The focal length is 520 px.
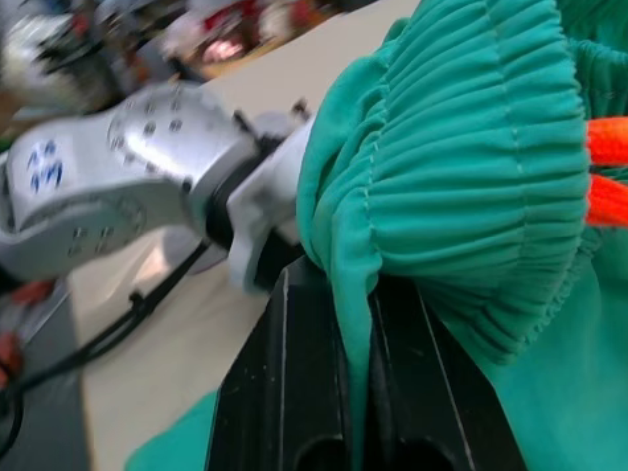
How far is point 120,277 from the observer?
375 mm

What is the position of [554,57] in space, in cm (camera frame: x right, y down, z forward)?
(3.0, -2.2, 6.4)

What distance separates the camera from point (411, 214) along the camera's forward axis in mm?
70

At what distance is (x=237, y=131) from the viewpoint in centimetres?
25.5

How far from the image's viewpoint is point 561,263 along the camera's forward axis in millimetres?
70

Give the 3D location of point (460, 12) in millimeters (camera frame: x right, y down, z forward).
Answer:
(21, -32, 73)

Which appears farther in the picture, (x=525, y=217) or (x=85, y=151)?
(x=85, y=151)

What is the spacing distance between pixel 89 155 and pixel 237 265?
0.089m

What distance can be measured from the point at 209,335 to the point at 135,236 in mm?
75

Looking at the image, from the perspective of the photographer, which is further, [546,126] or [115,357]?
[115,357]

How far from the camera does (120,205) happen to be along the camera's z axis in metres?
0.245

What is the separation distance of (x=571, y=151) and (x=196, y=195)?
0.195 metres

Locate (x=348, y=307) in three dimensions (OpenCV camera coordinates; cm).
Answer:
(0.4, 0.9, 6.6)

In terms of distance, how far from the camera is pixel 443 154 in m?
0.069

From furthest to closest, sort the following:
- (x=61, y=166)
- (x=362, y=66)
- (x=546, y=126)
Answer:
(x=61, y=166), (x=362, y=66), (x=546, y=126)

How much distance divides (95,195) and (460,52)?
8.06 inches

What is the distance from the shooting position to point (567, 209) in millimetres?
63

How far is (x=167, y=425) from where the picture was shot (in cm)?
26.5

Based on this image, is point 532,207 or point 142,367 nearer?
point 532,207

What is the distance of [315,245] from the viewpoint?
0.083m

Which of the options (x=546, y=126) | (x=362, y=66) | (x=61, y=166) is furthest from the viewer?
(x=61, y=166)
